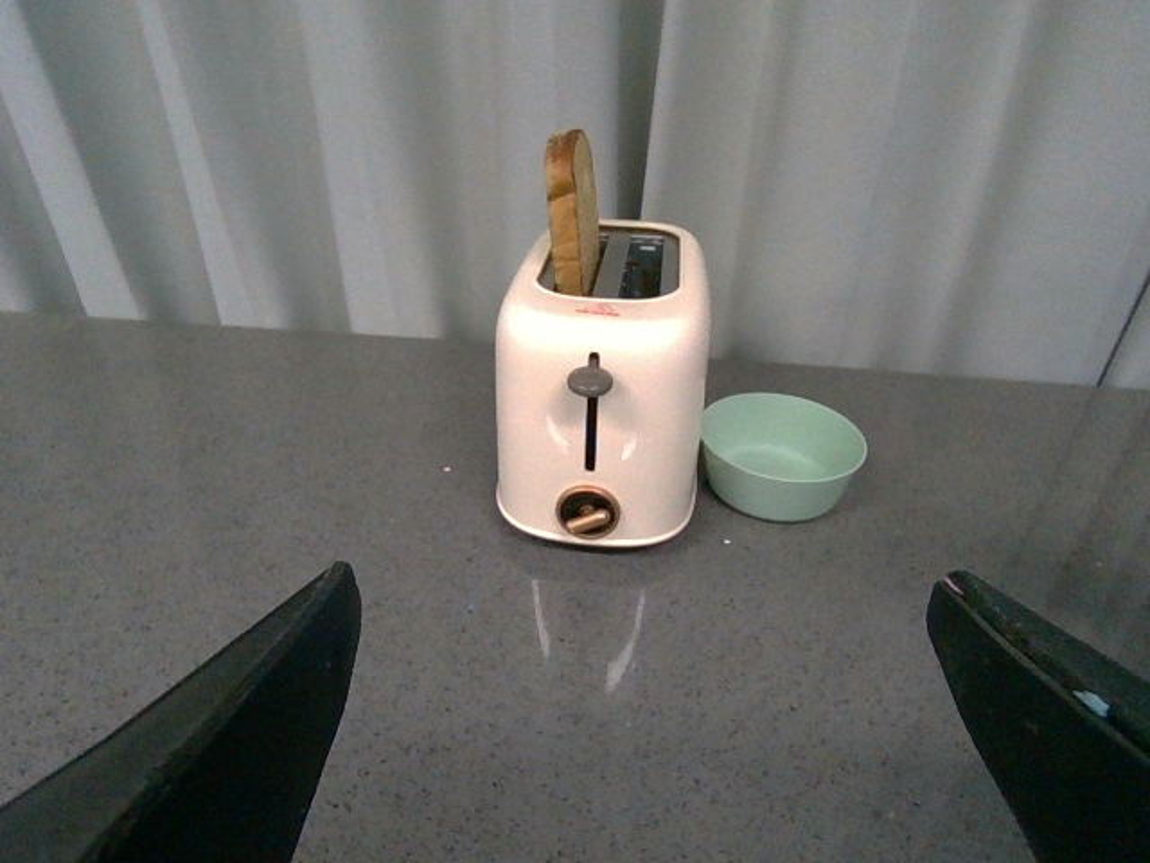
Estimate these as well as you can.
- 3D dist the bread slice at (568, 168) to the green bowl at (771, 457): 281 mm
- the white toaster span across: 121 mm
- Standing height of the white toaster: 167 mm
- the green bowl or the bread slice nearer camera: the bread slice
